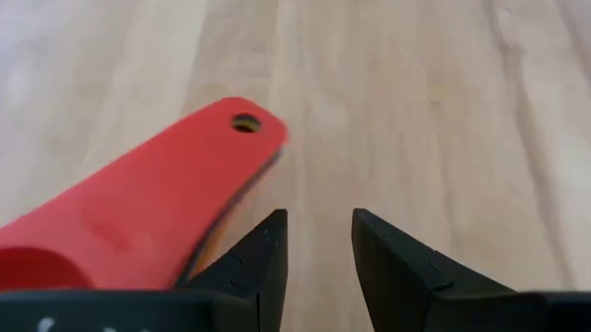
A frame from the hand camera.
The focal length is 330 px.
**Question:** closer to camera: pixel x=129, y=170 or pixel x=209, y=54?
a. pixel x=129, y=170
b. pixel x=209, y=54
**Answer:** a. pixel x=129, y=170

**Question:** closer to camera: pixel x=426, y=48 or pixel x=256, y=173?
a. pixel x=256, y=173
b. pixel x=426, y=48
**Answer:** a. pixel x=256, y=173

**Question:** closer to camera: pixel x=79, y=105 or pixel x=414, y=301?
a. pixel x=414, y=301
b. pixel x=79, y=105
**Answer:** a. pixel x=414, y=301

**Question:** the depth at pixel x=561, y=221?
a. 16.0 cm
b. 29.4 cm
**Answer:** a. 16.0 cm

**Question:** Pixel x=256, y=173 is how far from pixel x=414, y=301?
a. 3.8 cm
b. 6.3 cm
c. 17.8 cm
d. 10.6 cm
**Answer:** b. 6.3 cm

